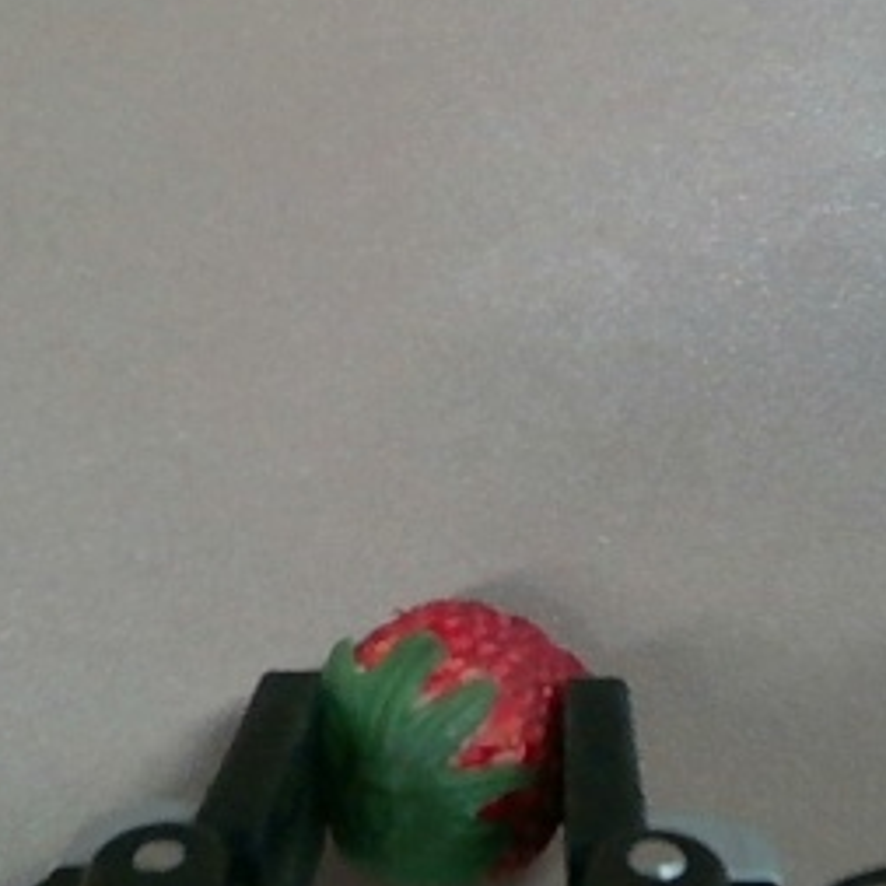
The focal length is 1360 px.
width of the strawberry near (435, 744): 2.7 centimeters
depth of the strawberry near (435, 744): 14.4 centimeters
